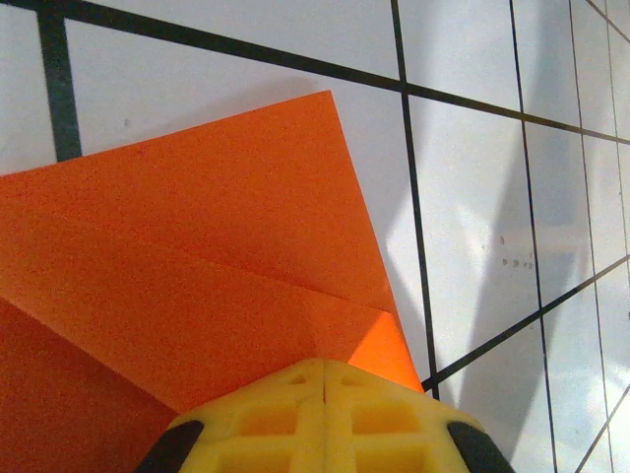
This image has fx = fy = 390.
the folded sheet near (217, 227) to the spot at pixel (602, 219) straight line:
31.0 centimetres.
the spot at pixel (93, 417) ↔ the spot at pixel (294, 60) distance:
8.9 centimetres.
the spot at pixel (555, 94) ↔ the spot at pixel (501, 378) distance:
17.1 centimetres.
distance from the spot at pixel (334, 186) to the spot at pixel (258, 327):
4.2 centimetres.
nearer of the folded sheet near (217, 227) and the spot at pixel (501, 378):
The folded sheet near (217, 227).
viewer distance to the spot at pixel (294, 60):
10.0 centimetres.
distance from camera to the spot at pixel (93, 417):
6.4 centimetres.
